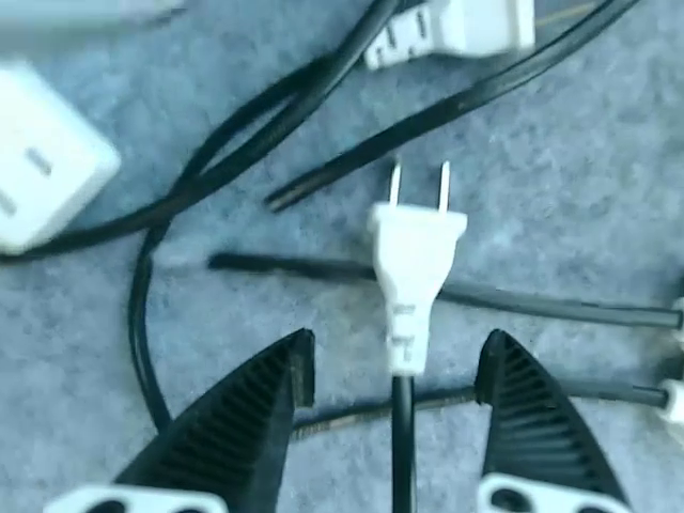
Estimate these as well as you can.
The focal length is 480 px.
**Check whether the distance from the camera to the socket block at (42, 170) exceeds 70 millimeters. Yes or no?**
Yes

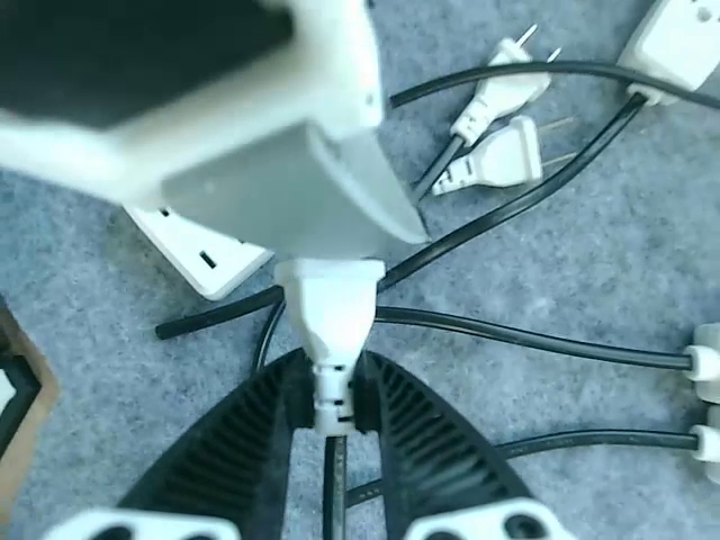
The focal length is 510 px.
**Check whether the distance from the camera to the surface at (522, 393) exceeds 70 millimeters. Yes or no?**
Yes

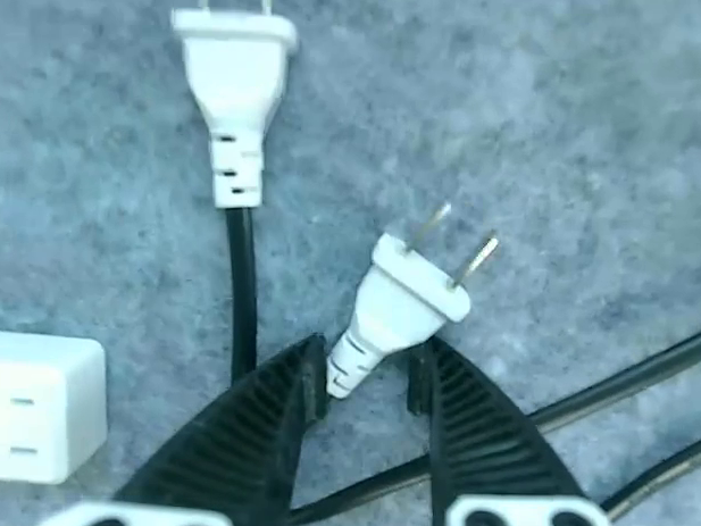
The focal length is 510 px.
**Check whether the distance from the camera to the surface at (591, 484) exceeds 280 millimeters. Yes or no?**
No

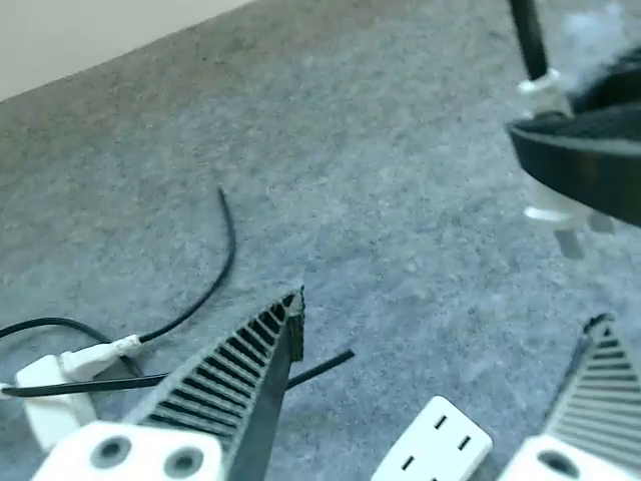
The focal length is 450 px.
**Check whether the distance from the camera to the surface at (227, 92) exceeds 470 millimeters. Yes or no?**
No

